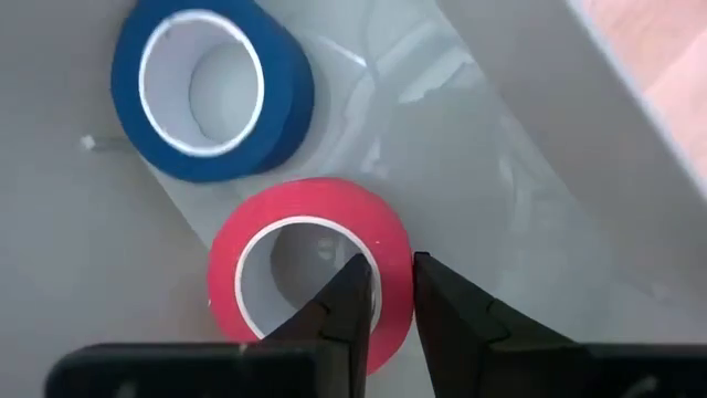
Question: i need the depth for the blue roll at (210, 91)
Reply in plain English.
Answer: The picture puts the blue roll at (210, 91) at a depth of 132mm.

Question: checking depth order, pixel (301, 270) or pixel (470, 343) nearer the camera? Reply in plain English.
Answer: Looking at pixel (301, 270) and pixel (470, 343), the camera sits closer to pixel (470, 343).

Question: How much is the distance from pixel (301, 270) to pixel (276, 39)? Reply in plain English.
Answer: The actual distance between pixel (301, 270) and pixel (276, 39) is close to 80mm.

